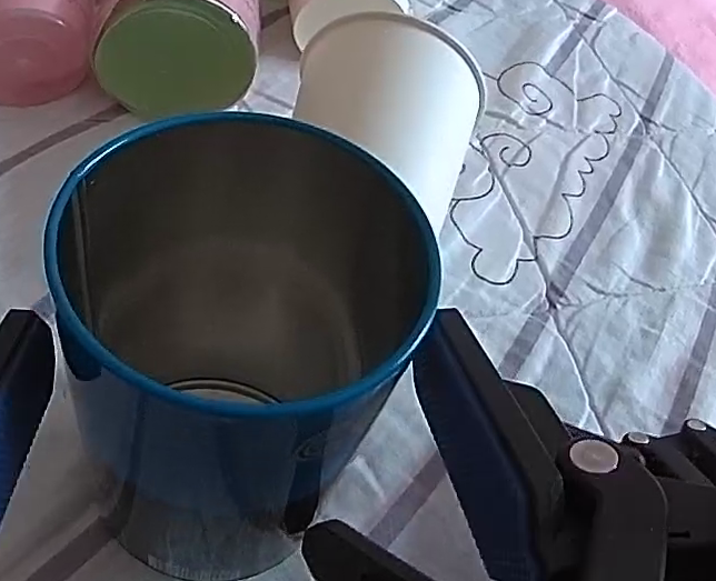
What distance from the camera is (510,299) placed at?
10.05 inches

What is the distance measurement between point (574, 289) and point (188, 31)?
180 millimetres

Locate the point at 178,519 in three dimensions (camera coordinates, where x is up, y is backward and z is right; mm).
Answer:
(-48, -131, -34)

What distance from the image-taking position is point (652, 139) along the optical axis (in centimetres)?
33.5

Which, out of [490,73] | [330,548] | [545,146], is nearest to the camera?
[330,548]

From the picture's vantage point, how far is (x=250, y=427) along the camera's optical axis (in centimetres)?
9.8

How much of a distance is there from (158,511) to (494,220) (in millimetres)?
189

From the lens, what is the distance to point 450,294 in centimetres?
25.0

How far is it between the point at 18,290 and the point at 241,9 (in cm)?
13.1

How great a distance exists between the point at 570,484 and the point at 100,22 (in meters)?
0.23

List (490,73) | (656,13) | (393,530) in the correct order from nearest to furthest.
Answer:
(393,530)
(490,73)
(656,13)

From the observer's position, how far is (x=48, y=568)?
163 millimetres

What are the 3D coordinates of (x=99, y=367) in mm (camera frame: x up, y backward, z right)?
(-12, -94, -37)

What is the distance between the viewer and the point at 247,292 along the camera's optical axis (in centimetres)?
15.2

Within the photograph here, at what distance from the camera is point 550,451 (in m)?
0.09

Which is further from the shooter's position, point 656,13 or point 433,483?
point 656,13

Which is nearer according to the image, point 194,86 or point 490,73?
point 194,86

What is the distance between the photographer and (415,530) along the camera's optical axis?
0.20 m

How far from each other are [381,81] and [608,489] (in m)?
0.17

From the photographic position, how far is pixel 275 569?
182mm

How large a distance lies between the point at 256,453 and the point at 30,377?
0.127 feet

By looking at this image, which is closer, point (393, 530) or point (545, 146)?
point (393, 530)

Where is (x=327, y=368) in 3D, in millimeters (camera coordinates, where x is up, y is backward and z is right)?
(-18, -156, -7)
